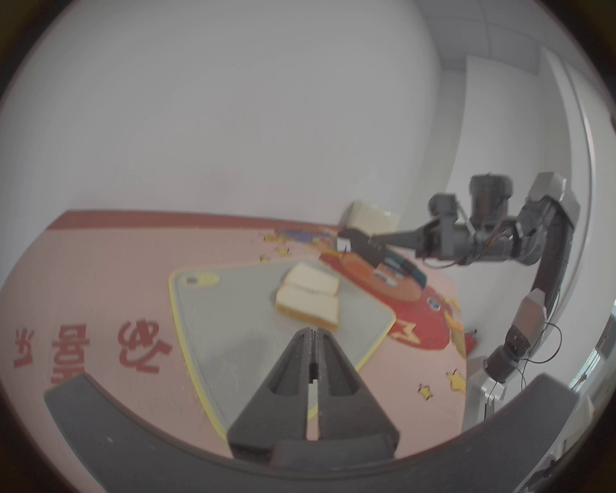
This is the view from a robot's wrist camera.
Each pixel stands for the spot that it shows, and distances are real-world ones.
The spot at pixel (186, 112) lies at a distance from the spot at pixel (315, 296) of about 44.9 centimetres.
Of the spot at pixel (374, 148) and the spot at pixel (186, 112), nearest the camera position is the spot at pixel (186, 112).
Relative to the camera, the spot at pixel (416, 177) sits at a depth of 123.7 centimetres.
The range from the camera to the spot at pixel (315, 296) is 20.4 centimetres.
Measured in 3D, the distance from the spot at pixel (251, 328) to the spot at pixel (374, 148) is 88.9 centimetres.
Along the camera's viewing axis, the spot at pixel (251, 328) is 14.2 centimetres out.
A string stretched from the spot at pixel (283, 129) to the spot at pixel (188, 298) would measure 48.1 centimetres.
